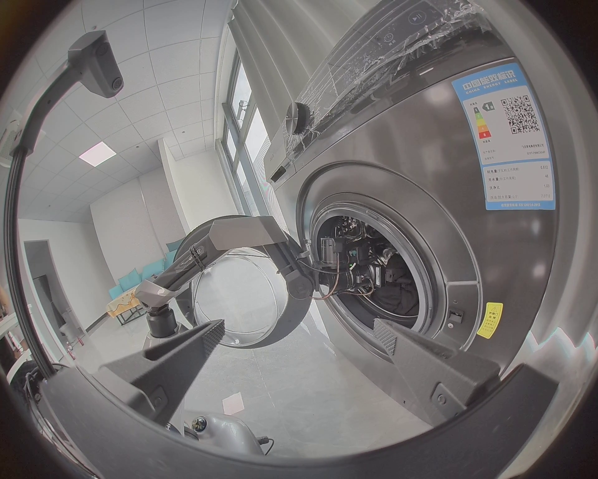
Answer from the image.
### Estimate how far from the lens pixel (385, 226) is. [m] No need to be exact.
around 0.21 m

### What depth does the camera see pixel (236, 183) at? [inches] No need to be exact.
around 132 in

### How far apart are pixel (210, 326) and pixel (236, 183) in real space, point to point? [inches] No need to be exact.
around 148 in

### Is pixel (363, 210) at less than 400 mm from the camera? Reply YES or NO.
YES

